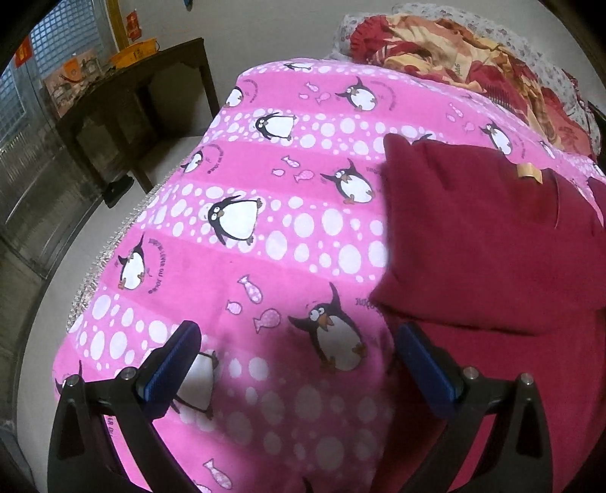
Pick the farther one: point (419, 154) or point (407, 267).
Point (419, 154)

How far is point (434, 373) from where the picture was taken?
Around 6.9 cm

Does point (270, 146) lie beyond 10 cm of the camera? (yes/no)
Yes

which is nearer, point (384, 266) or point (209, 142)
Point (384, 266)

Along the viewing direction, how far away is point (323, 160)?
Around 22.8 cm

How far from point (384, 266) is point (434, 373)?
Around 10.6 cm

